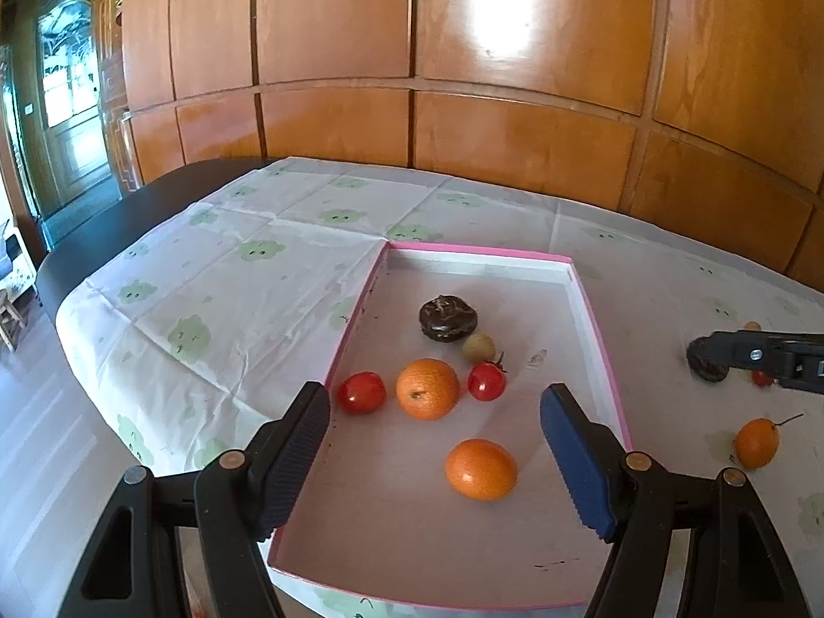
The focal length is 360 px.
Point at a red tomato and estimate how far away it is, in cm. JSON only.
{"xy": [363, 393], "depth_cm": 21.8}
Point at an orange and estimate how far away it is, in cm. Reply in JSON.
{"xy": [480, 470], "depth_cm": 16.9}
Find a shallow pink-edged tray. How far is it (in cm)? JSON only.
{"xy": [379, 526], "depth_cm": 16.7}
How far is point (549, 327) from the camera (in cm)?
30.1
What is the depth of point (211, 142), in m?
0.764
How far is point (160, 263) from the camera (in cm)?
36.9
